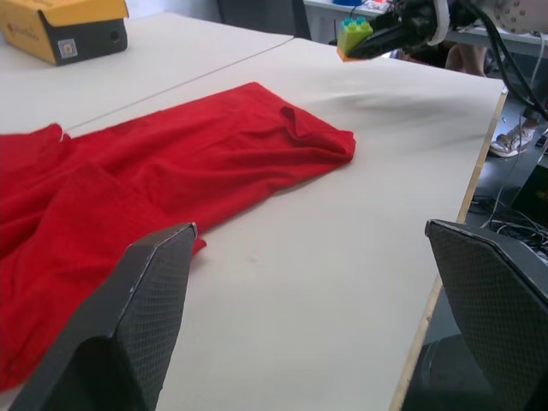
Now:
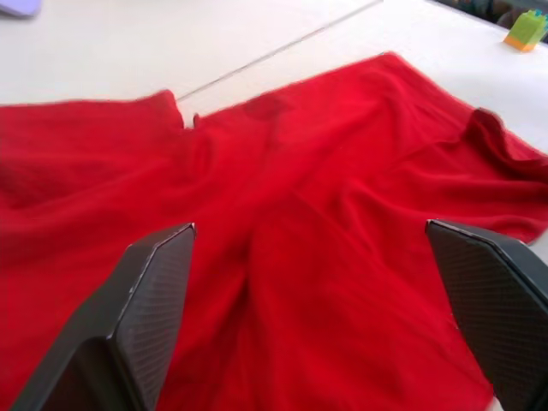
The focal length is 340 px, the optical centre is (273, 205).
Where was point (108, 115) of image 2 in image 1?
[16, 139]
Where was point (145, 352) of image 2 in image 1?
on the gripper
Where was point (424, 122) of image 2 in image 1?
[249, 122]
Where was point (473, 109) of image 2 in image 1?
[294, 110]
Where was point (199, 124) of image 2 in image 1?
[78, 139]
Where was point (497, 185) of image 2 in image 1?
[279, 152]
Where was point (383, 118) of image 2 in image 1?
[218, 123]
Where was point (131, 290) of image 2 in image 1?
on the gripper
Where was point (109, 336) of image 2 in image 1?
on the gripper
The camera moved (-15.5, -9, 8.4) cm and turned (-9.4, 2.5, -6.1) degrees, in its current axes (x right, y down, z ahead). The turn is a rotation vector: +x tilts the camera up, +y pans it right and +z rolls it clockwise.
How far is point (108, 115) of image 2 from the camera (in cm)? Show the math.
Match in image 1: (16, 139)
Lens distortion: small
Corrected for the turn = (16, 139) rotated by (9.4, -2.5, 6.1) degrees = (-11, 44)
Disparity in x = -11 − 108 = -119 px
Pixels from centre = -11 − 273 = -284 px
Depth = (focal length × move right − pixels from centre × move ahead) ÷ disparity = (340 × (-15.5) − (-284) × 8.4) ÷ (-119) = (-5270 − (-2385.6)) ÷ (-119) = -2884.4 ÷ (-119) = 24.2 cm
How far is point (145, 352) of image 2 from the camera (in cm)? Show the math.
Match in image 1: it moves with the camera, so can't triangulate
Depth ≈ 6.4 cm
